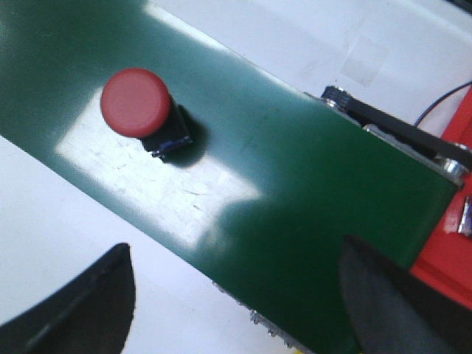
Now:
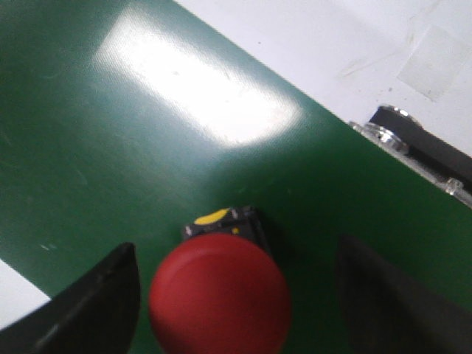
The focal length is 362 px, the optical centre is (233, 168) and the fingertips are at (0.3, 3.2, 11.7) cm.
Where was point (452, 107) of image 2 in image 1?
[379, 90]
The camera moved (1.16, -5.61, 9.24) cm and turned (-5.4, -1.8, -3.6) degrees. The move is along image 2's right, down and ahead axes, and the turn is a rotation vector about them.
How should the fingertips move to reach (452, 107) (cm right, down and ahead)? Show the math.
In image 1: (379, 90)
Lens distortion: small
Without the rotation = (379, 90) rotated by (5.4, 1.8, 3.6) degrees = (402, 62)
Parallax in x = 402 - 452 = -50 px
Pixels from centre = 402 - 233 = 169 px
Depth = (focal length * move right - pixels from centre * move ahead) / parallax = (362 * 1.16 - 169 * 9.24) / (-50) = (419.92 - 1561.56) / (-50) = -1141.64 / (-50) = 22.8 cm
Right of the camera ≈ 13.6 cm
Down from the camera ≈ -3.8 cm
From the fingertips = (right, down, depth) - fingertips = (13.6, -3.8, 22.8) - (0.3, 3.2, 11.7) = (13.3, -7.0, 11.1) cm
Between the fingers? no
